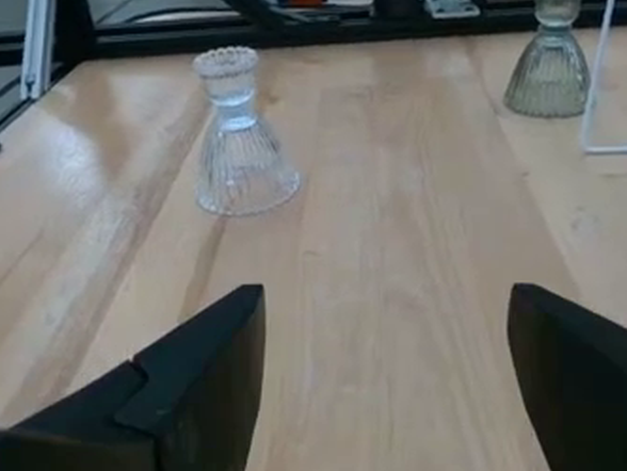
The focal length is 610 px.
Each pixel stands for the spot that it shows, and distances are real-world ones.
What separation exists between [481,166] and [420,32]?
0.959 ft

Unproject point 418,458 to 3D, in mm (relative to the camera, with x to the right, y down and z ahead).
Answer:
(40, 84, 233)

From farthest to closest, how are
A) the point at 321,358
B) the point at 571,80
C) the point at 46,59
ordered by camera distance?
the point at 46,59 > the point at 571,80 > the point at 321,358

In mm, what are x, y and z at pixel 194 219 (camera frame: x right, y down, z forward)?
(-74, -10, 387)

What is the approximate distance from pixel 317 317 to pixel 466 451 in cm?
9.8

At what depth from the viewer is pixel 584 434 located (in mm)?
81

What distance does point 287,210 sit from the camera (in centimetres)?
38.6

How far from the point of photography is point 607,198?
1.191ft

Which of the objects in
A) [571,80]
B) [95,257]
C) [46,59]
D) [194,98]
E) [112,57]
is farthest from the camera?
[112,57]

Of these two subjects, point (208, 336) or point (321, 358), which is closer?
point (208, 336)

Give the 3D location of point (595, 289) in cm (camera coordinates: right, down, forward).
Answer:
(13.9, 2.6, 29.8)

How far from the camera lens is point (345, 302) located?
30.9cm

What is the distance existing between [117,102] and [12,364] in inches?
13.05

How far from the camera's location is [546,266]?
1.040ft

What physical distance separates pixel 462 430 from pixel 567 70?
0.32m

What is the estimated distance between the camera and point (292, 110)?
0.52m

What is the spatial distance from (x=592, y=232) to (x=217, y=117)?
230 millimetres

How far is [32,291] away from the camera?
33.8 cm

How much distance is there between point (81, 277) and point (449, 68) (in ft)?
1.27

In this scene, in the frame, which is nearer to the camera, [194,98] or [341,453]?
[341,453]

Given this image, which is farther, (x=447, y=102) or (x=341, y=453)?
(x=447, y=102)

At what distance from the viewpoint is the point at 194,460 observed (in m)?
0.07

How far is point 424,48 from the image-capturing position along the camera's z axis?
0.62 m
